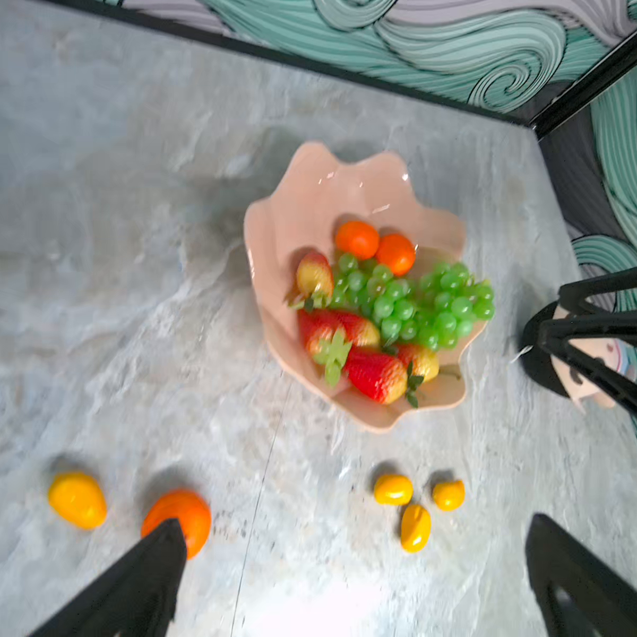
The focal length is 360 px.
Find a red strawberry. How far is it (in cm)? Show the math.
Location: (377, 372)
Edges: (345, 364), (406, 387)
Size in the image = sqrt((406 - 345)^2 + (387 - 364)^2) = 65 px
Physical size: about 5.5 cm
Distance from the camera = focal length * physical size / size in the image = 360 * 5.5 / 65 = 30.5 cm
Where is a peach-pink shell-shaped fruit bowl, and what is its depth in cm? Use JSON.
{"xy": [327, 193], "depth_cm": 34.9}
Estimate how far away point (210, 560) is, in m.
0.260
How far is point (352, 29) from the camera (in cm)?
44.3
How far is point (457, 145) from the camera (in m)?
0.534
